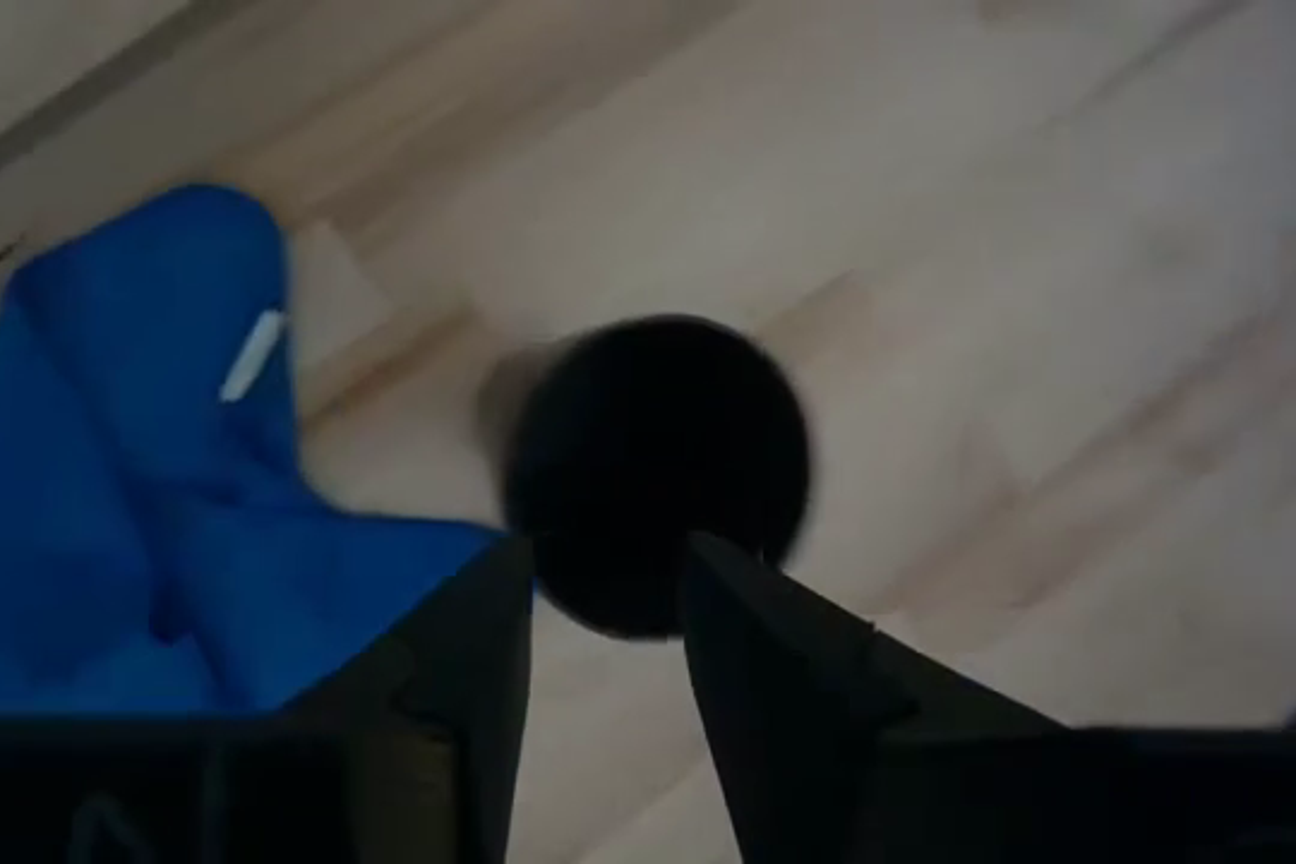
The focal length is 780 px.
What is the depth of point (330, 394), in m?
0.289
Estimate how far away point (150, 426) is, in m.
0.270
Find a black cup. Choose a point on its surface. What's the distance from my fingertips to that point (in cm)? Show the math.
Where the fingertips would meet: at (610, 575), depth ≈ 11.0 cm
Black cup: at (658, 471), depth ≈ 18.9 cm
Forward = object depth - fingertip depth = 18.9 - 11.0 = 7.9 cm
Right of the fingertips ≈ 1.9 cm
Down from the fingertips ≈ -1.1 cm
Straight-line distance = sqrt(forward^2 + right^2 + down^2) = sqrt(7.9^2 + 1.9^2 + (-1.1)^2) = 8.2 cm
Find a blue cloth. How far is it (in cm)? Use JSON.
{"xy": [159, 541], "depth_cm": 27.3}
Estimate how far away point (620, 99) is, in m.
0.295
